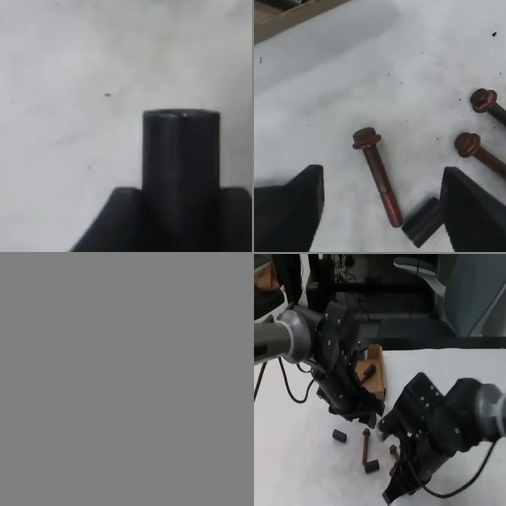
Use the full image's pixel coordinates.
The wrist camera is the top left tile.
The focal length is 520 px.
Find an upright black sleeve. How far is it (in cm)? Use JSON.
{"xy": [180, 169], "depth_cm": 11.1}
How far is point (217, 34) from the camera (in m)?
0.14
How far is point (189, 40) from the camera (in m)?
0.14
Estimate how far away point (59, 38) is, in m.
0.15
